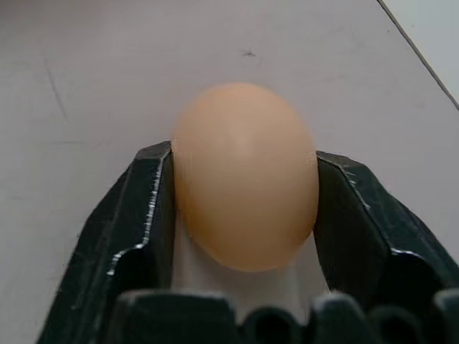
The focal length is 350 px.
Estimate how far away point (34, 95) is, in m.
0.10
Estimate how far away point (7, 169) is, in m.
0.10
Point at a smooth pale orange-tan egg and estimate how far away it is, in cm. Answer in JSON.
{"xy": [247, 186], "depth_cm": 7.7}
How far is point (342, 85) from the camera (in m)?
0.13
